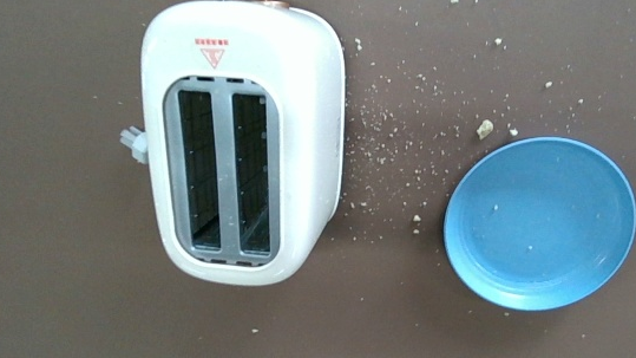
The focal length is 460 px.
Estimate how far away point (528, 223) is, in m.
0.50
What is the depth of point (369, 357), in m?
0.59
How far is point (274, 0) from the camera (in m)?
0.42
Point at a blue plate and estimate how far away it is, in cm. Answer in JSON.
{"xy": [542, 217], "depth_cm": 49.7}
